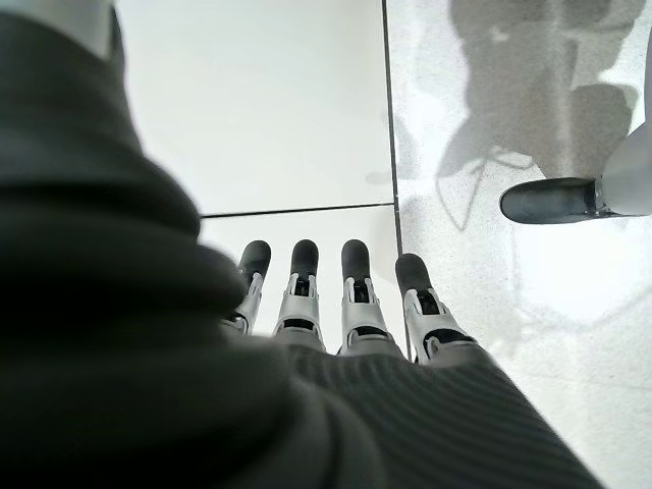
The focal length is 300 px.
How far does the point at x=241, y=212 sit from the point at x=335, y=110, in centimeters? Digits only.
17.9
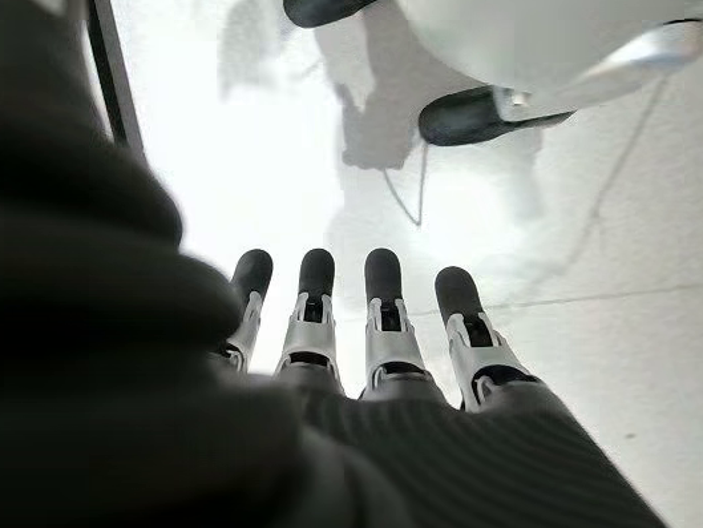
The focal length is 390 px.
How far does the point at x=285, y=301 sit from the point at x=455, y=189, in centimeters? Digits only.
27.8
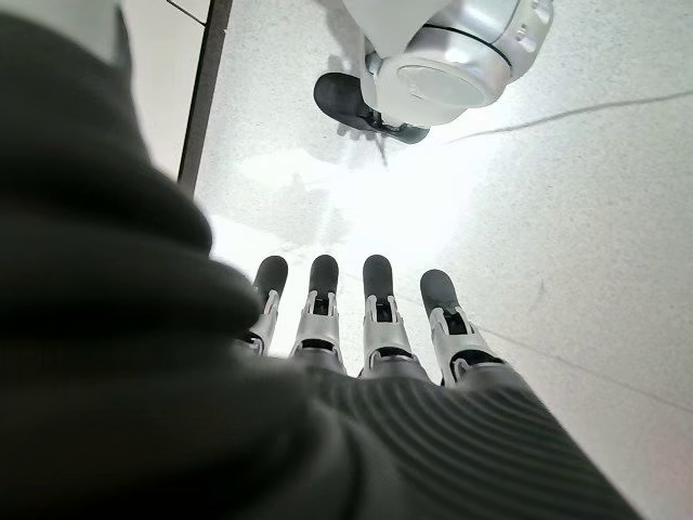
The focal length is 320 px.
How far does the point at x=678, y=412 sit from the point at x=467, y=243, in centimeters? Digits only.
56.0
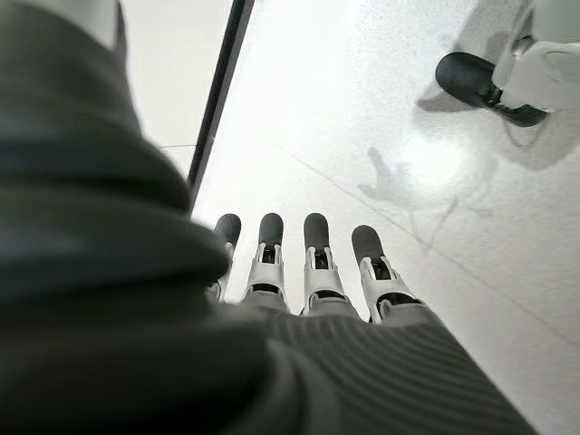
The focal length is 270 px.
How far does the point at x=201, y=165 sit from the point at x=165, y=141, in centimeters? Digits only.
14.2
